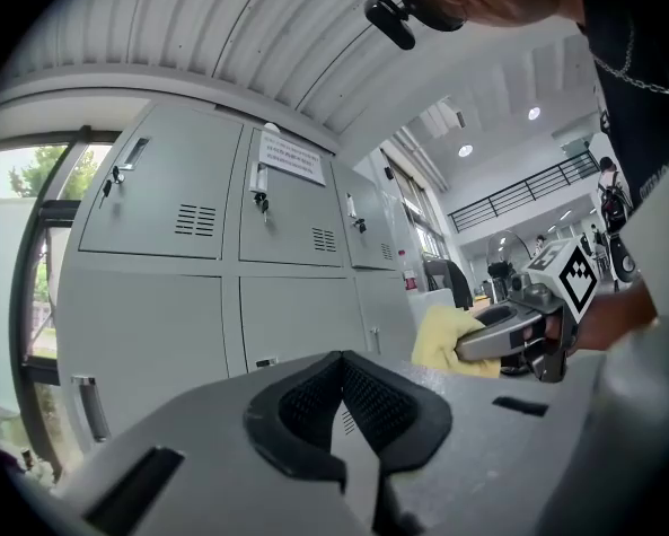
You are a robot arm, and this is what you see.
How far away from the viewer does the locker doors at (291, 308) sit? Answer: It's 331 millimeters away.
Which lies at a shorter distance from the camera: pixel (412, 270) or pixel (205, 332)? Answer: Pixel (205, 332), by the look of it.
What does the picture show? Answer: A wide-angle view past black gripper jaws shows grey metal lockers with keys in their locks, while another hand-held gripper with a black-and-white marker cube holds a yellow cloth.
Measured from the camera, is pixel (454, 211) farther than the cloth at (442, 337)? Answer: Yep
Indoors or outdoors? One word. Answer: Indoors
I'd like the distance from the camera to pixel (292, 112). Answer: It's 1139 millimeters away.
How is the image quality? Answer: The scene is brightly lit and fairly clear, with strong fisheye distortion and dark corners.
